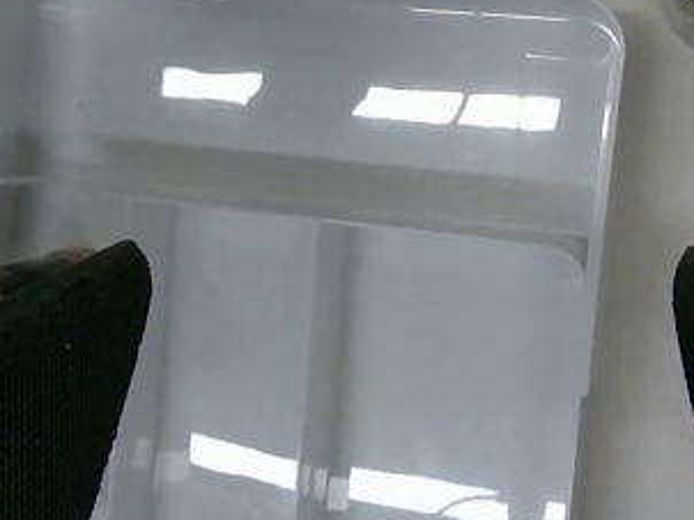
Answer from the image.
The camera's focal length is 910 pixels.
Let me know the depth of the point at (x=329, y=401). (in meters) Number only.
0.380
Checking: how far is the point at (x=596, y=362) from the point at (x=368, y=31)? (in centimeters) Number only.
15.7
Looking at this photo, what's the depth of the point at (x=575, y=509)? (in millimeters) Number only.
348
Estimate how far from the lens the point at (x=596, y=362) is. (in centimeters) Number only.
34.2
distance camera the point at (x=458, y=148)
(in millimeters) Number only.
349
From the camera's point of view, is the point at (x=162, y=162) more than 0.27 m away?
yes
